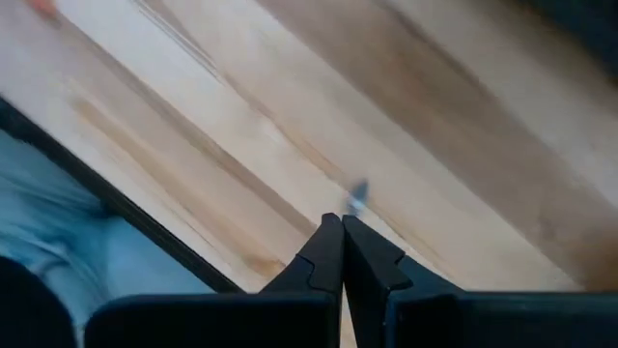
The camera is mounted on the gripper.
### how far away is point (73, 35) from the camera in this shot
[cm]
Approximately 20.5 cm.

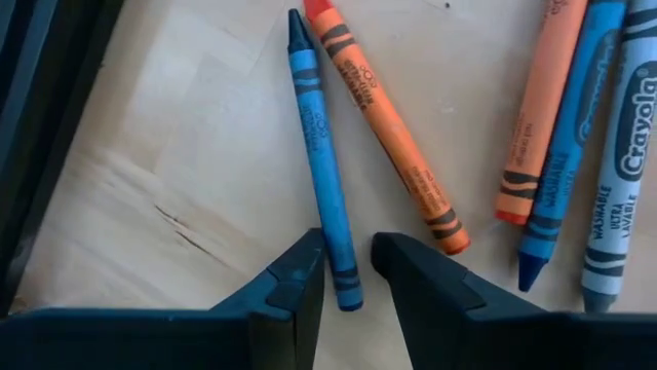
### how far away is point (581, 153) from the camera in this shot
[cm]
Approximately 8.5 cm.

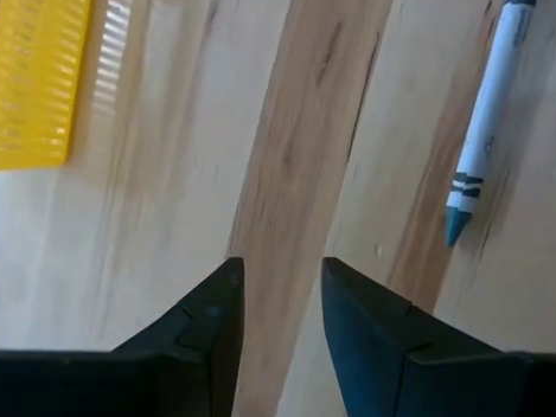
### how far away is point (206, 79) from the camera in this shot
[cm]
Approximately 18.4 cm.

